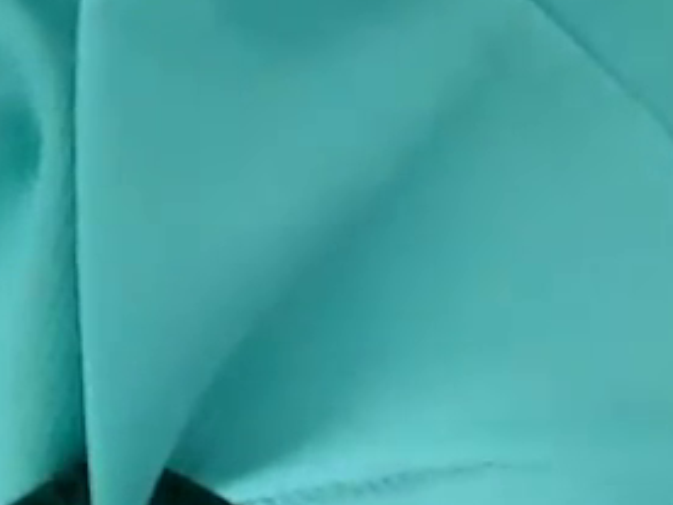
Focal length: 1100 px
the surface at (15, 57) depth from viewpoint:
0.121 meters.
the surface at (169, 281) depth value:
0.131 meters.
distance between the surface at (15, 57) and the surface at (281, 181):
0.035 meters.
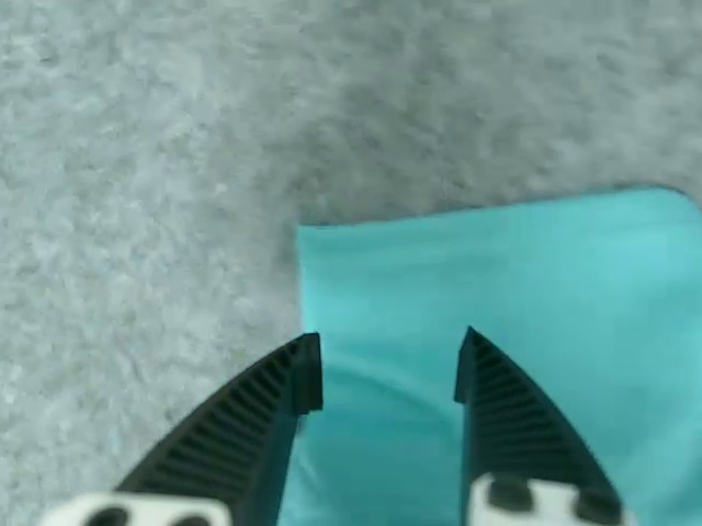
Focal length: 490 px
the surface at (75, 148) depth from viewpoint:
0.161 meters.
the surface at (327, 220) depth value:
0.155 meters.
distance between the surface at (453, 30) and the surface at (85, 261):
0.137 meters.
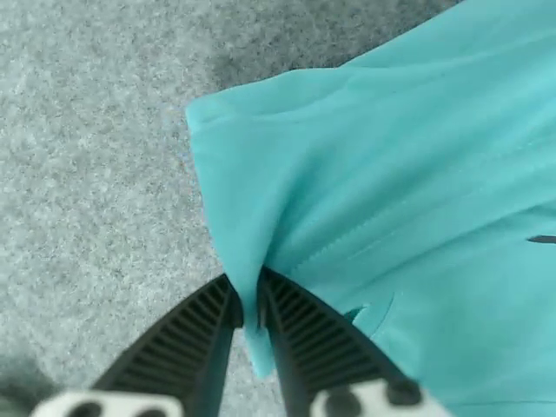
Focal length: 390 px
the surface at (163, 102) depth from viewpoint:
0.209 meters.
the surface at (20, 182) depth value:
0.226 meters.
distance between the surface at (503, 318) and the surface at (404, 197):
0.078 meters.
